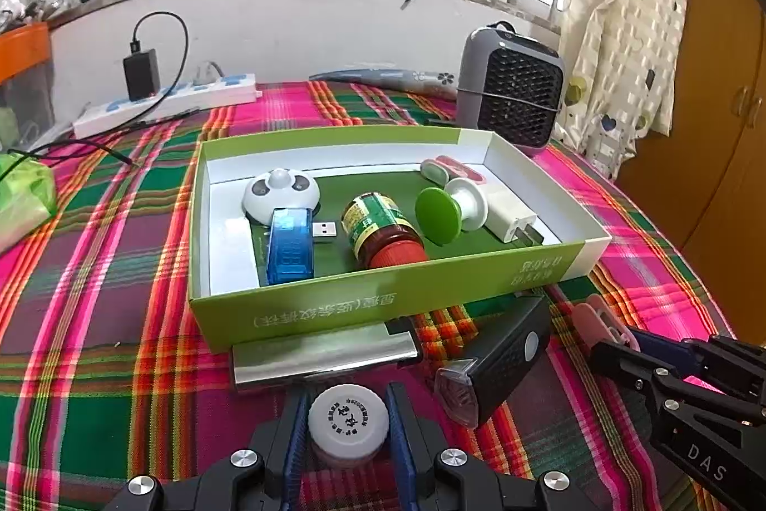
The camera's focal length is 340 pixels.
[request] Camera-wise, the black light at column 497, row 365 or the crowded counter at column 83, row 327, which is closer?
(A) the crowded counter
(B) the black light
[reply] B
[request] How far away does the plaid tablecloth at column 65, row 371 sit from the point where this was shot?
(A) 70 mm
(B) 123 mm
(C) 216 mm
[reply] B
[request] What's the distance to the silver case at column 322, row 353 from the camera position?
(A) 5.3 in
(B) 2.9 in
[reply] A
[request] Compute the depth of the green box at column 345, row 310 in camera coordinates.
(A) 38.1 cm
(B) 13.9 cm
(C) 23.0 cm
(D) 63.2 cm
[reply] B
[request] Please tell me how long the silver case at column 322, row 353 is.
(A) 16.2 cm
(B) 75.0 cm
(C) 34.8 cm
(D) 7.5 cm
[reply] D
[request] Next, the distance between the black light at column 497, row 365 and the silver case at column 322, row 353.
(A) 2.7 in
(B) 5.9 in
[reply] A
